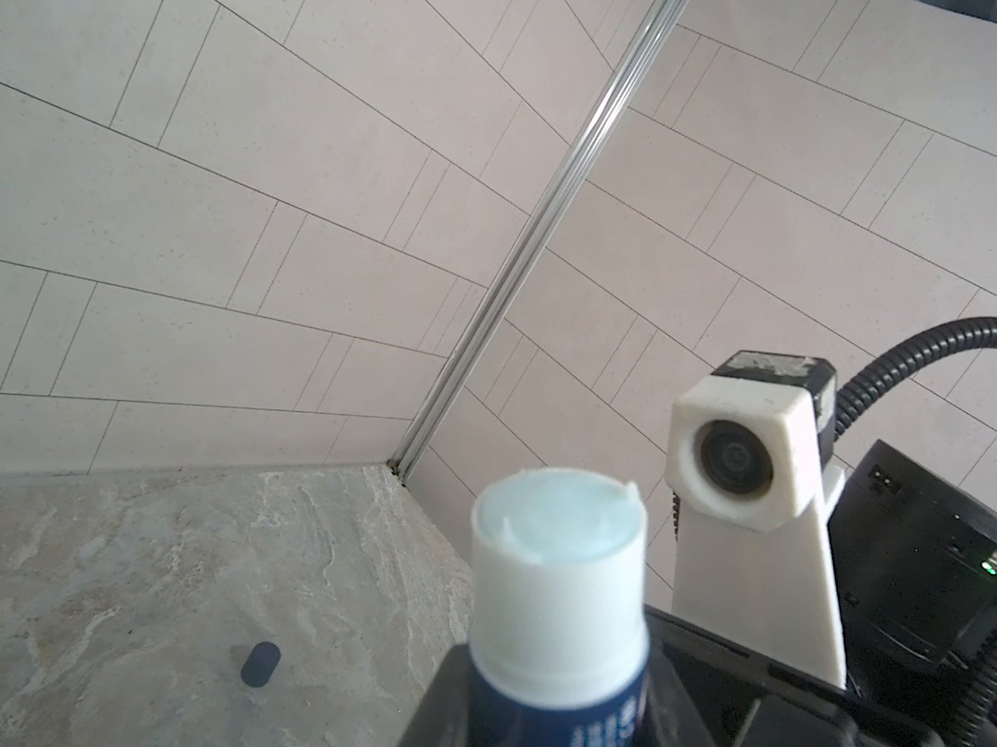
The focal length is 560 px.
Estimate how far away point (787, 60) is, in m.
0.802
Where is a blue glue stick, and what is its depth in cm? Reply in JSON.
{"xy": [558, 524], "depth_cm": 7.3}
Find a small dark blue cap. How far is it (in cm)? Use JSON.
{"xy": [265, 655], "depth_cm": 51.0}
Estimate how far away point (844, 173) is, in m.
0.748
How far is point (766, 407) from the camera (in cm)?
14.0
